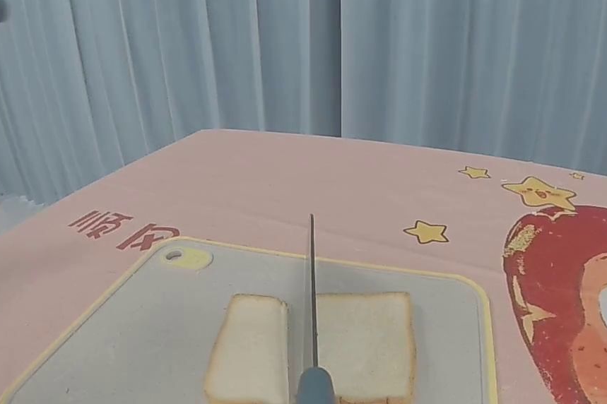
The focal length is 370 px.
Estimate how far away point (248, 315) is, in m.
0.204
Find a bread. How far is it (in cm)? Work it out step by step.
Pixel: (246, 372)
Endpoints: (210, 357), (287, 355)
Span in pixels = √((287 − 210)² + (357 − 355)²) = 77 px
Real span ≈ 3.9 cm
Distance from the camera = focal length × real span / span in pixels = 370 × 3.9 / 77 = 18.7 cm
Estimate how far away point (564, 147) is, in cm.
76.4
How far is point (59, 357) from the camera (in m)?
0.186
